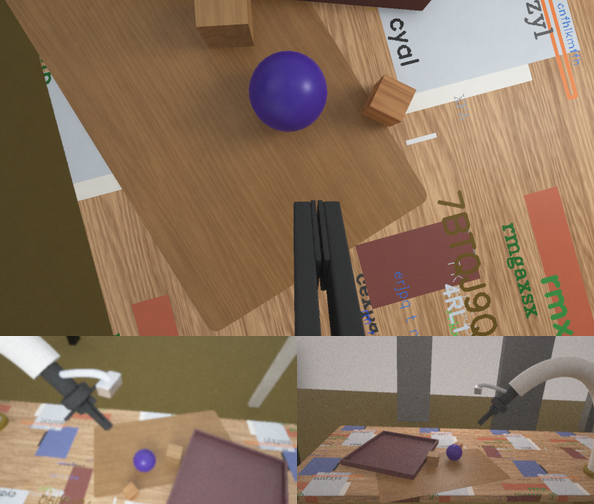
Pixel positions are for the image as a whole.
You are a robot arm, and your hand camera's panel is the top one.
jaw tips to the block at (388, 100) forward along the approach axis (inches) = 6.1
lateral gap from the jaws to the ball (inches; count right as positive) = -0.5
sideways alignment to the block at (388, 100) (inches; positive means right) = 3.0
L/R of the cube at (225, 22) w.r.t. gripper = left
